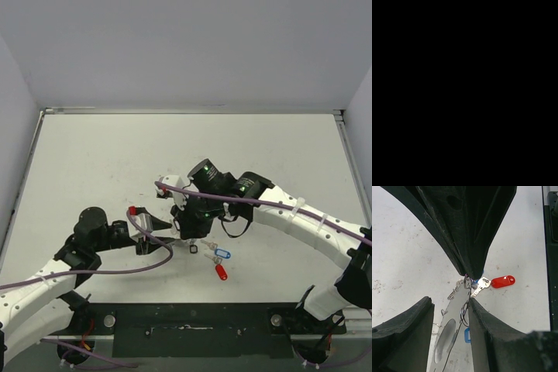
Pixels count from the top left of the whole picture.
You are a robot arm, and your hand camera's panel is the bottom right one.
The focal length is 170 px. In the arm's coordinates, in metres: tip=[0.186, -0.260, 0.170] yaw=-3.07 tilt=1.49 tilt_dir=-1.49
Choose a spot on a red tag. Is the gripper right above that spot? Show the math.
Red tag: at (503, 282)
Going straight down, the gripper lands at: (463, 345)
Gap right in the image ≈ 0.082 m
Gap up in the image ≈ 0.117 m
Image right, in the arm's axes = (cos(yaw), sin(yaw)) = (cos(-3.07), sin(-3.07)) = (-0.997, -0.072)
Image up, in the arm's axes = (-sin(yaw), cos(yaw)) = (0.072, -0.997)
Move = gap right · image right + gap up · image up = 0.082 · (-0.997, -0.072) + 0.117 · (0.072, -0.997) = (-0.073, -0.123) m
Goal = tip + move = (0.186, -0.260) + (-0.073, -0.123) = (0.113, -0.383) m
Distance to move = √((-0.073)² + (-0.123)²) = 0.143 m
Lined up (within 0.02 m)? 0.143 ≥ 0.02, so no
